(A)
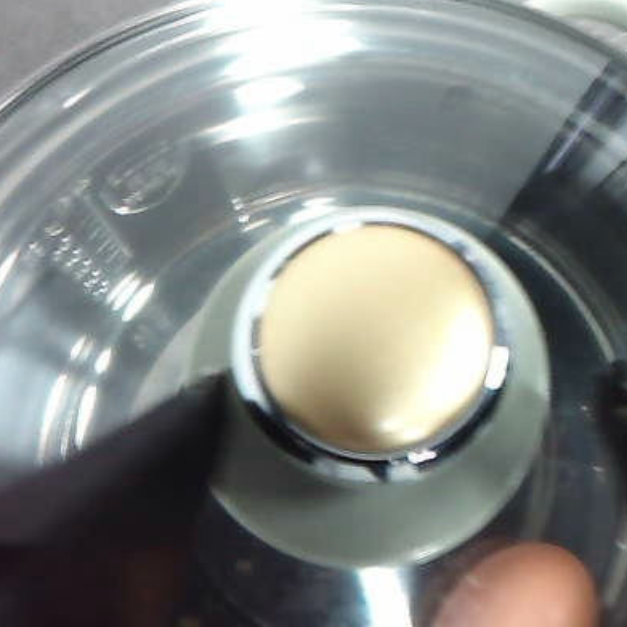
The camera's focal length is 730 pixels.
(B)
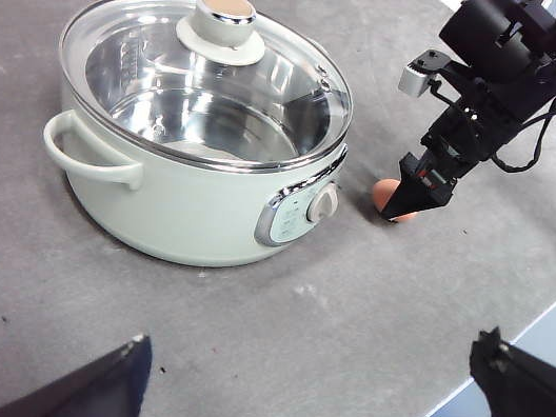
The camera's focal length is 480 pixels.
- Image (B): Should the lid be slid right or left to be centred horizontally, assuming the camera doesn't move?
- Right
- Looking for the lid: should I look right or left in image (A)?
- Right
